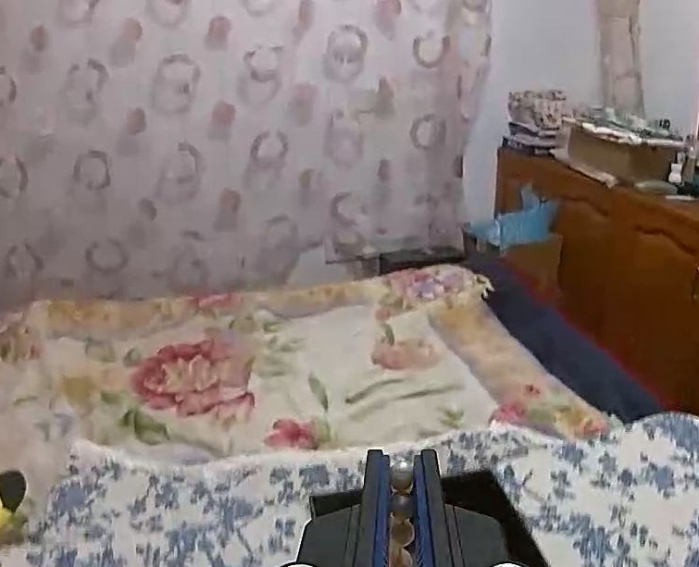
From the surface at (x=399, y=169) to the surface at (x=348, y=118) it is 0.29 meters.
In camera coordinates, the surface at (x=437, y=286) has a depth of 1.49 meters.
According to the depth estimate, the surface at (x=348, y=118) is 2.10 meters from the camera.
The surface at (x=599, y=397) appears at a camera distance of 1.03 meters.
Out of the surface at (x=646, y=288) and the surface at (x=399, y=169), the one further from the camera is the surface at (x=399, y=169).
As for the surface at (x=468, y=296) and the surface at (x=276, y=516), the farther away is the surface at (x=468, y=296).
